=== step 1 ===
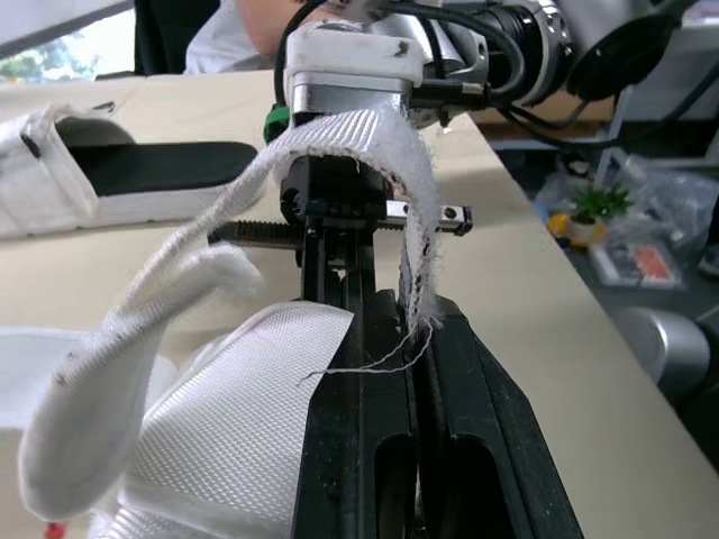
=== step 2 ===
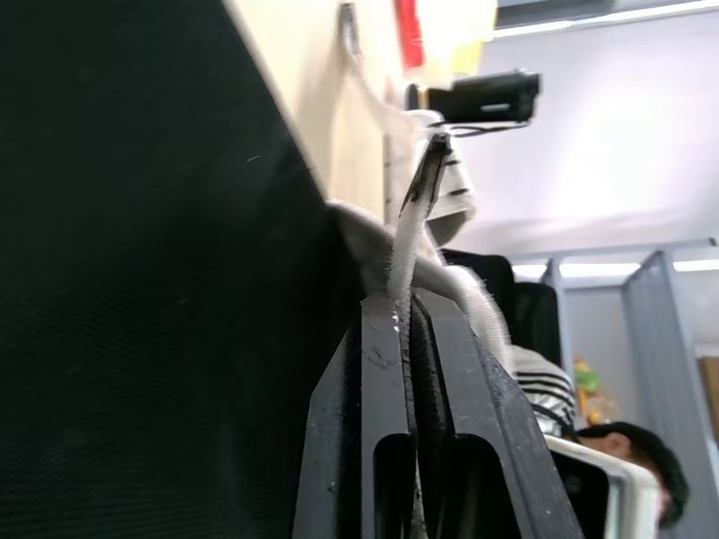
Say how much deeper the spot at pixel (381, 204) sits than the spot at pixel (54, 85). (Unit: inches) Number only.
11.8
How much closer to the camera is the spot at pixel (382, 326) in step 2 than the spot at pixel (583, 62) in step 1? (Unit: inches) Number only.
7.9
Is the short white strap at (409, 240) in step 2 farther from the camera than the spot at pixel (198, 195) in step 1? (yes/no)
no
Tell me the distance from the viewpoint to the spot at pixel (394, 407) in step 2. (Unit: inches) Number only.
2.4
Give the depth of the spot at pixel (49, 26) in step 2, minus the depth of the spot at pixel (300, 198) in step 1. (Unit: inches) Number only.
-4.8
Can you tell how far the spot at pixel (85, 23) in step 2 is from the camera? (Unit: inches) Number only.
2.9
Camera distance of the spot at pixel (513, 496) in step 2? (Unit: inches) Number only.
2.1
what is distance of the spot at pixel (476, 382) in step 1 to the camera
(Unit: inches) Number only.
2.6
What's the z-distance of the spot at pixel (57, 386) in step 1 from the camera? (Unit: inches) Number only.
2.6
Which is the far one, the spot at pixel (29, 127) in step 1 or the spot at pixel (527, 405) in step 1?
spot at pixel (29, 127) in step 1
